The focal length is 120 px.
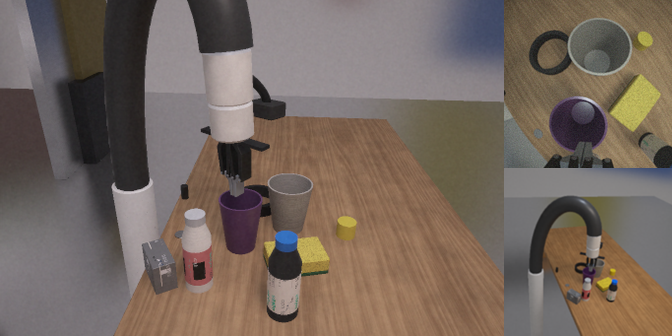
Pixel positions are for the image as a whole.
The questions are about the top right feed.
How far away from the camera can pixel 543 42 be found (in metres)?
0.244

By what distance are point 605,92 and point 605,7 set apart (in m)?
0.214

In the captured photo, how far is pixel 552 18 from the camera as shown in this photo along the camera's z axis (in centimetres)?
25.3

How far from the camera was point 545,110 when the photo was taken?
0.779 feet

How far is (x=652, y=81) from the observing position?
23.4 cm

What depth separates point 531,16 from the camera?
0.256 metres

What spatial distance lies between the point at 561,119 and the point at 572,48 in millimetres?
109

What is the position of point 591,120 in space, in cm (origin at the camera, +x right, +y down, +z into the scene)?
(0.7, 7.4, 22.7)

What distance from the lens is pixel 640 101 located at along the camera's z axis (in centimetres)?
20.2

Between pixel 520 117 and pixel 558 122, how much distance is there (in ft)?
0.468

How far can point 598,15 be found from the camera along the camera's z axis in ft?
0.817

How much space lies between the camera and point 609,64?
0.235m

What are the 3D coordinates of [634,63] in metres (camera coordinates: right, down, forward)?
(0.099, -0.046, 0.238)
